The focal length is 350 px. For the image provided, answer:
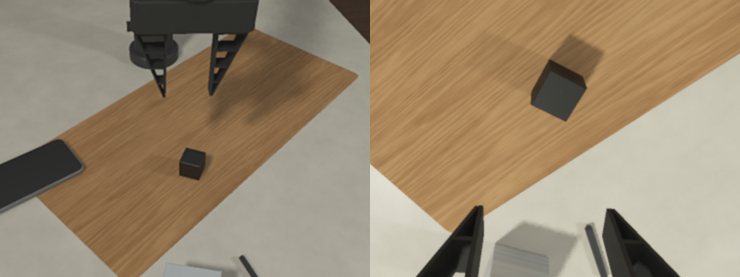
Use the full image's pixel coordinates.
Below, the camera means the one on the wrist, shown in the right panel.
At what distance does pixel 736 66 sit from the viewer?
0.265m

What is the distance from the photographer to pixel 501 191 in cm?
30.7

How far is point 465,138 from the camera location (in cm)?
28.1

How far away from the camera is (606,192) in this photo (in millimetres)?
313

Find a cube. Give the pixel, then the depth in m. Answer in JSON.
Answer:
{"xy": [557, 90], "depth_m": 0.236}

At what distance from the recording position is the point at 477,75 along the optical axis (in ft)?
0.843

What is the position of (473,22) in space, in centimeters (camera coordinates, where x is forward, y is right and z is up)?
(24.0, -5.7, 8.2)

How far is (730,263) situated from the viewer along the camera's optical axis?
358 mm

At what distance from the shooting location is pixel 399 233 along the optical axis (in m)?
0.326

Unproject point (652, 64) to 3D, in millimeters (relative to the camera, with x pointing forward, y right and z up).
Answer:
(260, 70, 54)

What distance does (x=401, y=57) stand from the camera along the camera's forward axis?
9.76 inches
